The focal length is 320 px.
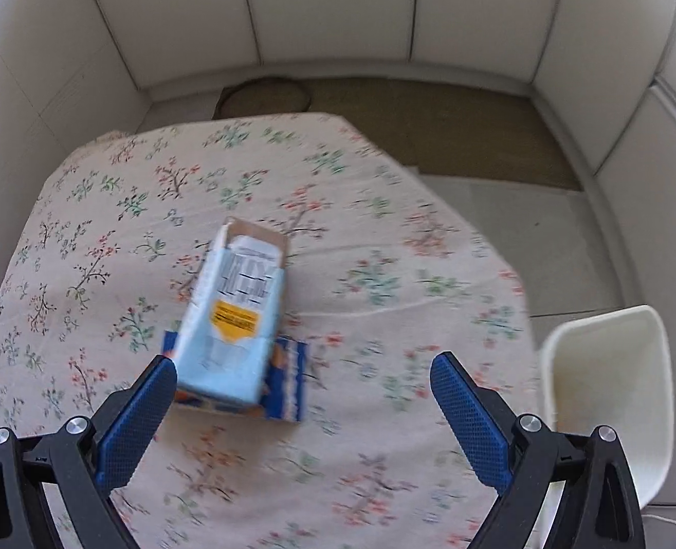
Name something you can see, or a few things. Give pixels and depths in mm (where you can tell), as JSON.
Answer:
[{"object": "light-blue carton", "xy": [233, 321], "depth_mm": 174}, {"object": "dark-blue packet", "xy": [287, 383], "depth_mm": 200}, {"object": "white bin", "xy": [607, 393]}]

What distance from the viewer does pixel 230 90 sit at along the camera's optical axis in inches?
30.15

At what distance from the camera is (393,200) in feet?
0.905

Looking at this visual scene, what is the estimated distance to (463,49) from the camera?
0.644 meters

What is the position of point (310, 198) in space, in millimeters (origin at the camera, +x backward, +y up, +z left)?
(-272, 66, 24)

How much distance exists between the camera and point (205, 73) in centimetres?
71.4

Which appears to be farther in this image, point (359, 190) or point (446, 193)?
point (446, 193)

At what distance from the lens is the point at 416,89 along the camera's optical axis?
0.763 m

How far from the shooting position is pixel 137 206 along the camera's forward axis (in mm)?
262

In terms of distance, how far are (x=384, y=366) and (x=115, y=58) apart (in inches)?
38.38

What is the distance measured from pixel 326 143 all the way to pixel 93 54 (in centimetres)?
74.0

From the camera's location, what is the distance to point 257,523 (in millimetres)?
163

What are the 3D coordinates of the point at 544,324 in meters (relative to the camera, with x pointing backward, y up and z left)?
(-0.486, -0.091, -0.382)

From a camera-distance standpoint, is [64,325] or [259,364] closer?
[259,364]

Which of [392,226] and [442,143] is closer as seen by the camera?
[392,226]

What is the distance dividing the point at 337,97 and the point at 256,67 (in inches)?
9.78

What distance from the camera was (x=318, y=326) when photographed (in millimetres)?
228

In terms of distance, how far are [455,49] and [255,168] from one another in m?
0.741
